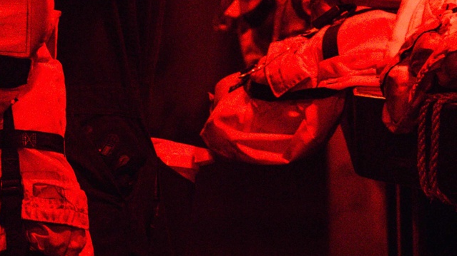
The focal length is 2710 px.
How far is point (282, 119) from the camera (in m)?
5.30
